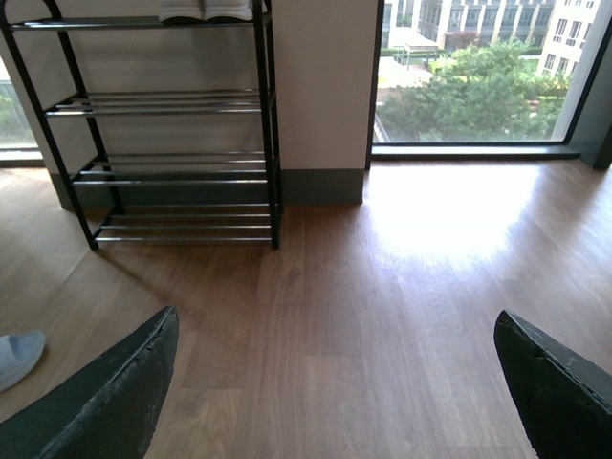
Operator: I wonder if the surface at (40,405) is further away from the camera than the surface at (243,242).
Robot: No
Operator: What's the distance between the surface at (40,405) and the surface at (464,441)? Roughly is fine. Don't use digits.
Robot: Sixty-five centimetres
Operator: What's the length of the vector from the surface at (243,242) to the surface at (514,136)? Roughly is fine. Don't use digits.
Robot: One hundred twenty-three centimetres
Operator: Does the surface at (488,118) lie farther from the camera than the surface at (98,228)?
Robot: Yes
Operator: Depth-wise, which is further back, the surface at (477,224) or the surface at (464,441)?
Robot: The surface at (477,224)
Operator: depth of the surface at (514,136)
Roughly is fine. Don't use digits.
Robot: One hundred fifty-five centimetres
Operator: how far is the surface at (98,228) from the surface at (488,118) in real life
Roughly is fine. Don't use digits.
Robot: One hundred forty-seven centimetres
